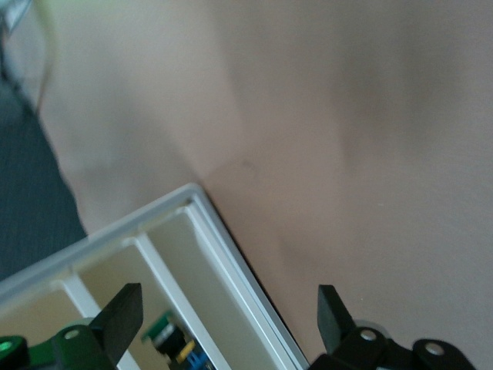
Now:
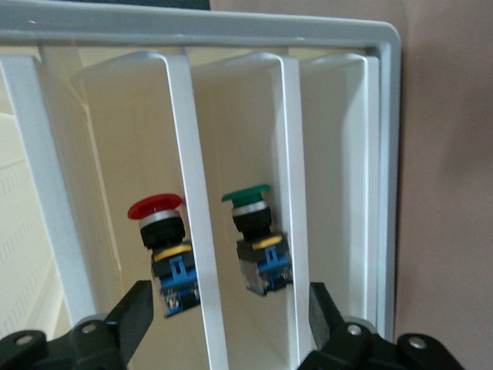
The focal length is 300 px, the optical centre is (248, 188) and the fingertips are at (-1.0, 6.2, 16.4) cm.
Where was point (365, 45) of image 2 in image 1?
[183, 200]
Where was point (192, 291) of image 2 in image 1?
out of view
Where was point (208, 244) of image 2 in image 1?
out of view
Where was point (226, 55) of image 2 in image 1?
[99, 254]
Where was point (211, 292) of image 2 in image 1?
out of view
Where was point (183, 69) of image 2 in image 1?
[75, 281]
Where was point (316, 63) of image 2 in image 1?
[159, 224]
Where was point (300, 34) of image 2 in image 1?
[139, 221]
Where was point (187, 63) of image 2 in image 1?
[77, 276]
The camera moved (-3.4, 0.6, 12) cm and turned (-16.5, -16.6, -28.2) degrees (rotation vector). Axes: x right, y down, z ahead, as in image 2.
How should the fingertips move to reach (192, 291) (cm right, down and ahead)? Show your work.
Same point in image 1: out of view, so can't triangulate
Depth ≈ 18.2 cm
Right of the camera = (x − centre x) × depth ÷ focal length = (192 − 248) × 18.2 ÷ 300 = -3.4 cm
Down from the camera = (y − centre y) × depth ÷ focal length = (291 − 188) × 18.2 ÷ 300 = 6.2 cm
From the fingertips = (right, down, depth) − fingertips = (-3.4, 6.2, 18.2) − (-1.0, 6.2, 16.4) = (-2.4, 0.0, 1.8) cm
If I closed now, would that point be between the fingertips? no
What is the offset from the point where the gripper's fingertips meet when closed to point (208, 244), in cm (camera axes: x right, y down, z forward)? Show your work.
Same point in image 1: out of view, so can't triangulate
Depth ≈ 16.6 cm
Right of the camera = (x − centre x) × depth ÷ focal length = (208 − 248) × 16.6 ÷ 300 = -2.2 cm
Down from the camera = (y − centre y) × depth ÷ focal length = (244 − 188) × 16.6 ÷ 300 = 3.1 cm
From the fingertips = (right, down, depth) − fingertips = (-2.2, 3.1, 16.6) − (-1.0, 6.2, 16.4) = (-1.2, -3.1, 0.2) cm
If I closed now, would that point be between the fingertips? no
